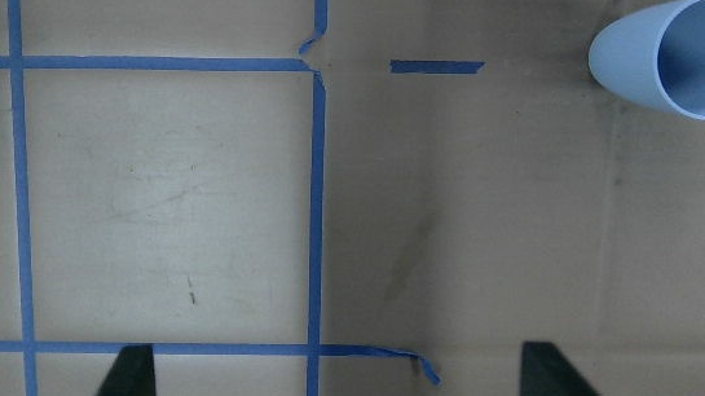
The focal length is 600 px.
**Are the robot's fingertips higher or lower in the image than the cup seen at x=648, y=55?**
lower

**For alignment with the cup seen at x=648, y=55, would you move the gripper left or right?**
right

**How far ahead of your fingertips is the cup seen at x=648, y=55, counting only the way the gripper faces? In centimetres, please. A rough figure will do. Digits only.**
22

